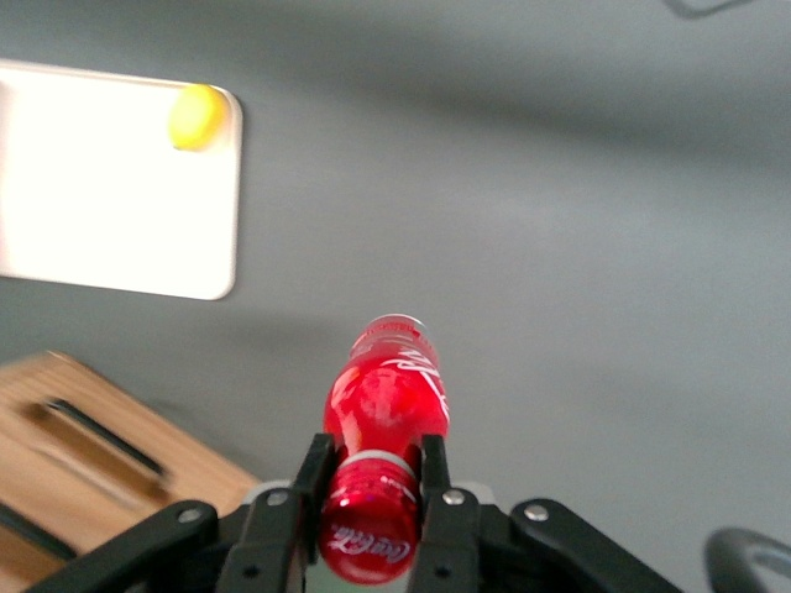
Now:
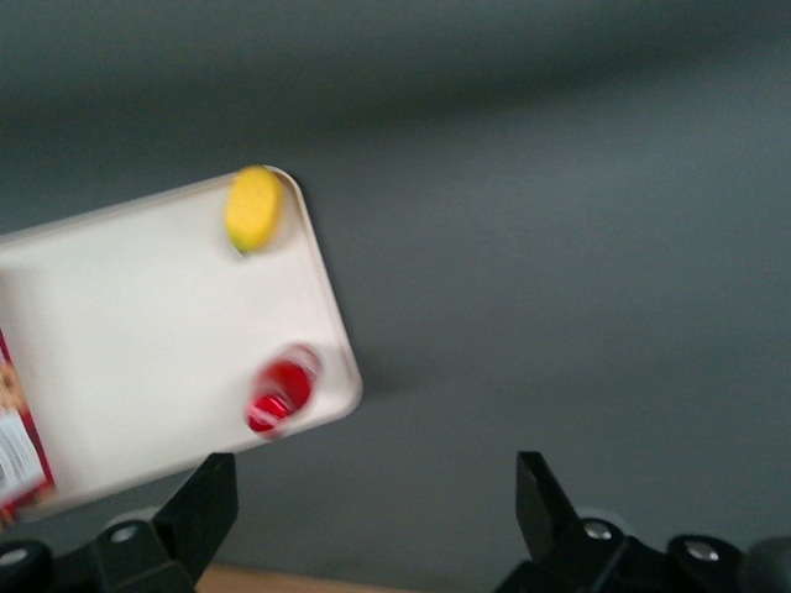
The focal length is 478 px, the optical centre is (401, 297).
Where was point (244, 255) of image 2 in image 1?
[176, 149]
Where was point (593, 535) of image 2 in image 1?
on the gripper
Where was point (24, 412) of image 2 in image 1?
out of view
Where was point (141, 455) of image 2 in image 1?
[59, 264]
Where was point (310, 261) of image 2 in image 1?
[232, 174]
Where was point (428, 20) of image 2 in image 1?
[405, 9]
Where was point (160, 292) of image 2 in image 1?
[112, 149]
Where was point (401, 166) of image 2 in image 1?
[332, 127]
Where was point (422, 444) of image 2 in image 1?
[264, 352]
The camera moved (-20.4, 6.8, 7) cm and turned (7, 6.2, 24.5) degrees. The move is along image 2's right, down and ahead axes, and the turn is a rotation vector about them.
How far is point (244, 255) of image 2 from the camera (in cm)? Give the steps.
Match in image 1: (176, 149)
Lens distortion: small
Corrected for the turn = (176, 149) rotated by (-7, -6.2, -24.5) degrees = (84, 323)
Shift in x = 84 - 244 = -160 px
Pixels from centre = 84 - 401 = -317 px
Depth = (focal length * move right - pixels from centre * move ahead) / shift = (478 * (-20.4) - (-317) * 7) / (-160) = (-9751.2 - (-2219)) / (-160) = -7532.2 / (-160) = 47.1 cm
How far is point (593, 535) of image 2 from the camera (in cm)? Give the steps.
Match in image 1: it moves with the camera, so can't triangulate
Depth: about 9.2 cm
